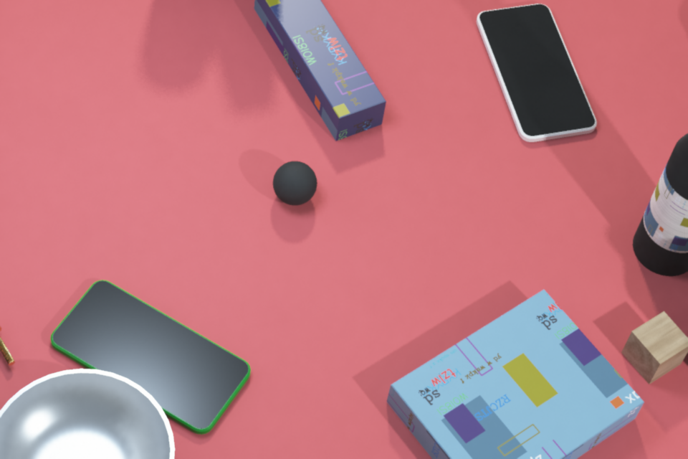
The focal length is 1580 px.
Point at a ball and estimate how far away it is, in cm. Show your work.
Location: (294, 183)
Edges: (279, 167), (310, 199)
Apparent size = sqrt((310 - 279)^2 + (199 - 167)^2) = 45 px
True size: about 3.9 cm
Distance from the camera = focal length * true size / apparent size = 1580 * 3.9 / 45 = 136.9 cm
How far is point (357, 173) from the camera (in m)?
1.447
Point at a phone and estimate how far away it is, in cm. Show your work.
Location: (152, 355)
Edges: (72, 308), (230, 403)
Apparent size = sqrt((230 - 72)^2 + (403 - 308)^2) = 184 px
True size: about 15.9 cm
Distance from the camera = focal length * true size / apparent size = 1580 * 15.9 / 184 = 136.5 cm
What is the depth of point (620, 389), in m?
1.312
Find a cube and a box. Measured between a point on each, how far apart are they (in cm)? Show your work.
Cube: at (656, 347), depth: about 133.2 cm
Box: at (516, 391), depth: about 130.2 cm
Gap in the image plane: about 12.6 cm
Depth gap = 133.2 - 130.2 = 3.0 cm
Straight-line distance = sqrt(gap in the image plane^2 + depth gap^2) = sqrt(12.6^2 + 3.0^2) = 13.0 cm
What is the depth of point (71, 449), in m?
1.268
